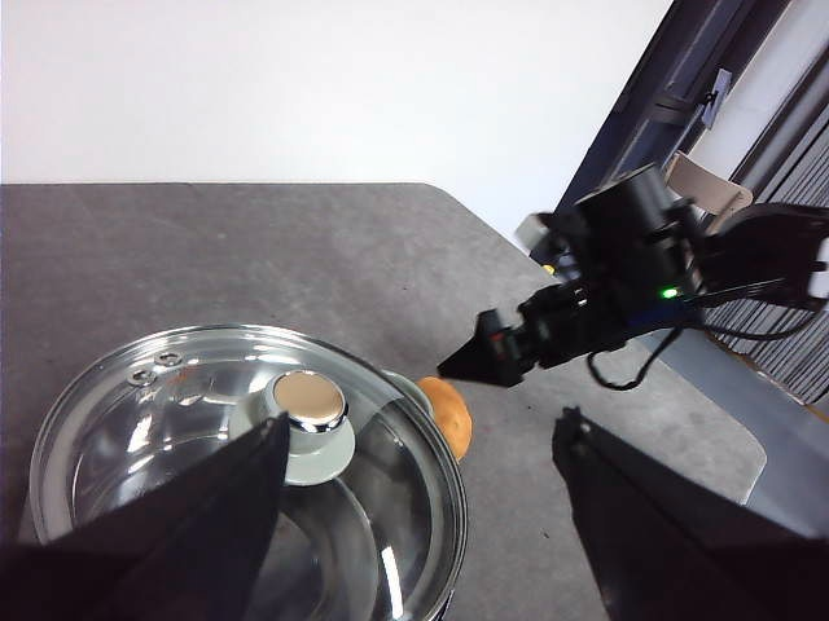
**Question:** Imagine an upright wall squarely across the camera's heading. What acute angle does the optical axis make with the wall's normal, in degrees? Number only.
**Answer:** 31

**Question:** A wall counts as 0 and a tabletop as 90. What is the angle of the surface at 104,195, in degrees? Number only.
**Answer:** 90

